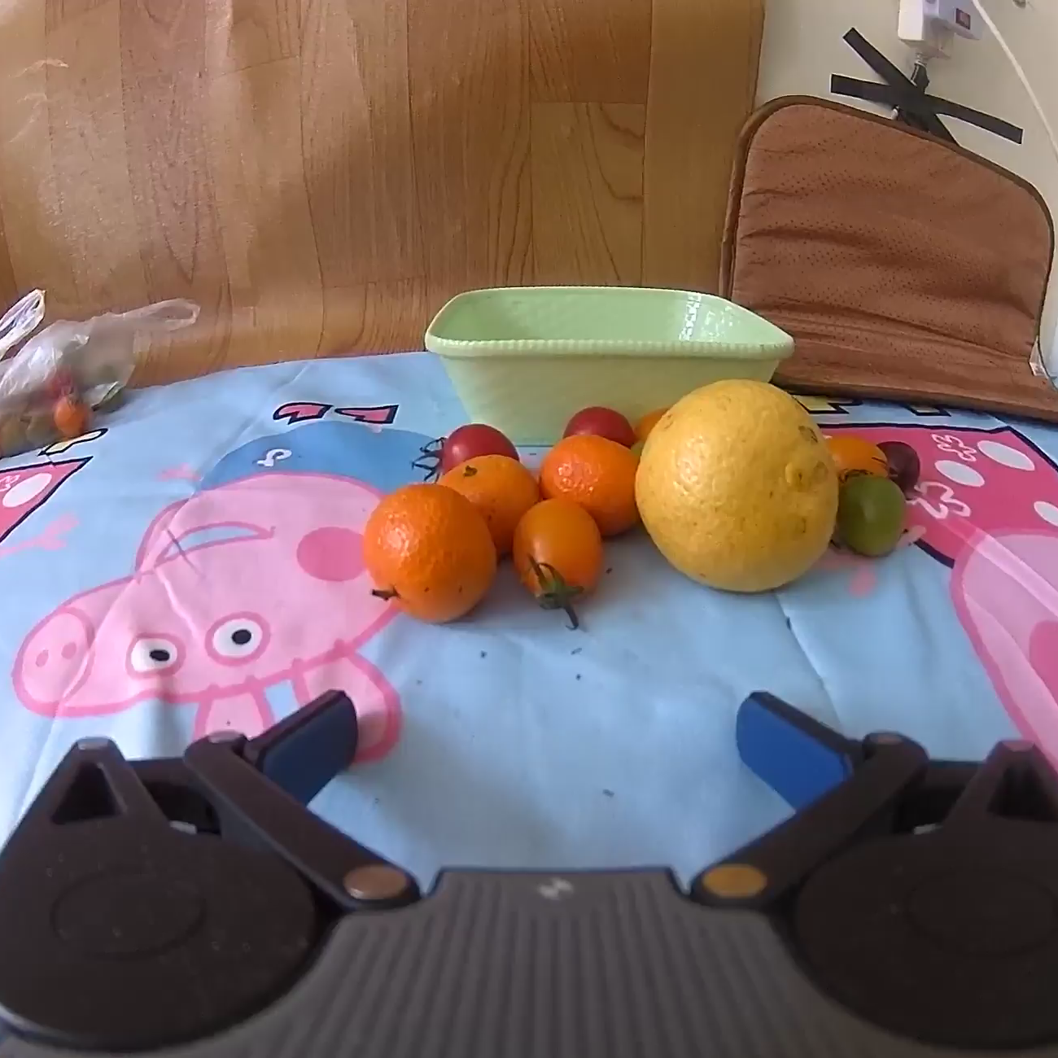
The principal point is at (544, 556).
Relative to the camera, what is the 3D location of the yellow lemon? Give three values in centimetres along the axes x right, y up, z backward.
(4.9, 2.1, -16.0)
